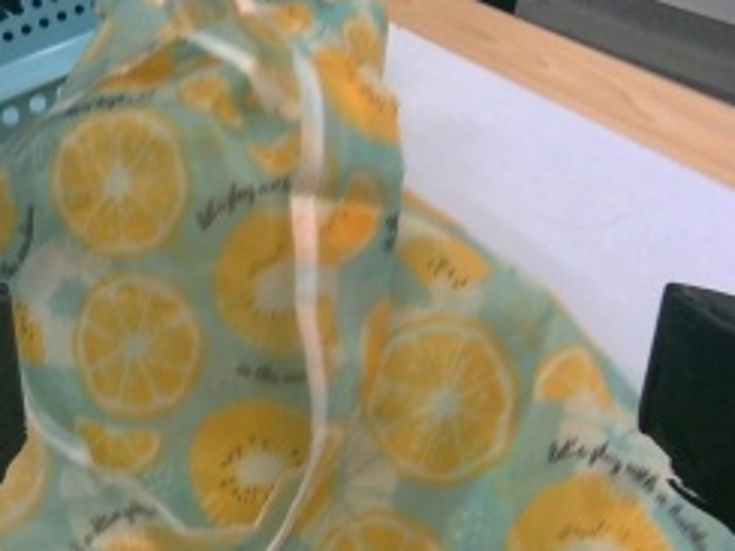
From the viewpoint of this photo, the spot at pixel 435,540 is two hundred six millimetres away.
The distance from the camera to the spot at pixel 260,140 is two hundred nine millimetres.
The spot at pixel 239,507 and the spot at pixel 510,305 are one hundred eleven millimetres apart.
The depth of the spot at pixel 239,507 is two hundred fourteen millimetres.
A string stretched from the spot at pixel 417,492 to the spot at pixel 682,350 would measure one hundred thirty-two millimetres.
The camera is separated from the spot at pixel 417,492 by two hundred nine millimetres.
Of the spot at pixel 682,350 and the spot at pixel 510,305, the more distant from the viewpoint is the spot at pixel 510,305.
